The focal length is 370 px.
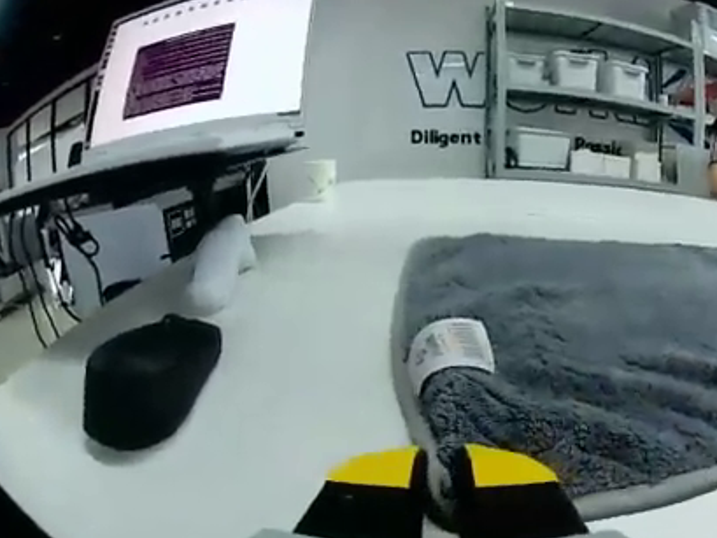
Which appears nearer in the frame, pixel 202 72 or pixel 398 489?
pixel 398 489

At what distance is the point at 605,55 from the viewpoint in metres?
2.144

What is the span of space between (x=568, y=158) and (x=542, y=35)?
1.069 metres

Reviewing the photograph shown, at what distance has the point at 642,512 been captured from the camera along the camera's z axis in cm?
7.2

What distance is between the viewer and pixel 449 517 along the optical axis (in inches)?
3.59

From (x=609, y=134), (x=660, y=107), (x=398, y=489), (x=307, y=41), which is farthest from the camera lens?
(x=609, y=134)

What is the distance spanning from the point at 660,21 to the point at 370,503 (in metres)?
3.818

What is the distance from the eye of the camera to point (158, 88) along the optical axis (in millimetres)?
412

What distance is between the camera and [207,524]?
0.097m

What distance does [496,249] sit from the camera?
1.083 ft

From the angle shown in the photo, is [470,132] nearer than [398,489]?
No

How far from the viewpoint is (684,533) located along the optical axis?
0.057 metres

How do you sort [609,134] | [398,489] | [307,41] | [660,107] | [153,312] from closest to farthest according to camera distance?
[398,489] < [153,312] < [307,41] < [660,107] < [609,134]

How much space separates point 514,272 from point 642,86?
250.9cm

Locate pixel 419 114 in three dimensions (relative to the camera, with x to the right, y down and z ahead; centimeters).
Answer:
(43.0, -118.9, 265.2)

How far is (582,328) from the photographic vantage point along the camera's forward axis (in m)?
0.186

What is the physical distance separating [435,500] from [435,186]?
86.4cm

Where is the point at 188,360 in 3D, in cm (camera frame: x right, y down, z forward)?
(-8.5, 4.3, 16.5)

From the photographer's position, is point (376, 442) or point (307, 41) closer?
point (376, 442)

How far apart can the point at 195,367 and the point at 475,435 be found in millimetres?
134

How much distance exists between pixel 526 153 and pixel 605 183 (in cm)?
60.4

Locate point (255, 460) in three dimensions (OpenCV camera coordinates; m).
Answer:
(-0.044, 0.073, 0.127)

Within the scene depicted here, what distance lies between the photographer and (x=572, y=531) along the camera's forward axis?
53 mm
